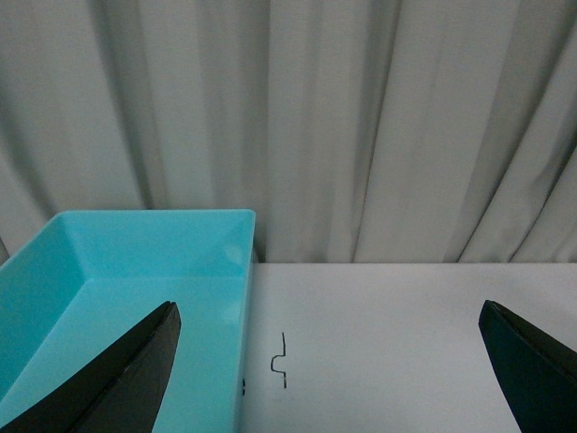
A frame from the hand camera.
From the camera's viewpoint, is the turquoise bin at pixel (149, 218) closer in than the spot at pixel (65, 55)? Answer yes or no. -> No
How far does the turquoise bin at pixel (149, 218) sit from the spot at pixel (439, 13), in cm? -> 38.2 cm
If you measured straight from the spot at pixel (533, 88) to the spot at pixel (65, 55) with a ruler, what would you get, in cm? -> 49.7 cm
The spot at pixel (439, 13) or the spot at pixel (326, 297), which one's closer? -> The spot at pixel (439, 13)
Estimate how far from the lens the spot at pixel (533, 88) is. Give it in cm. -> 41.1 cm
Distance, the spot at pixel (476, 87) to the spot at pixel (374, 35), in cm? -> 12.2 cm
Estimate how far the spot at pixel (326, 297) lies from the spot at pixel (466, 80) in the physical scene. Give it in cm. -> 29.4 cm
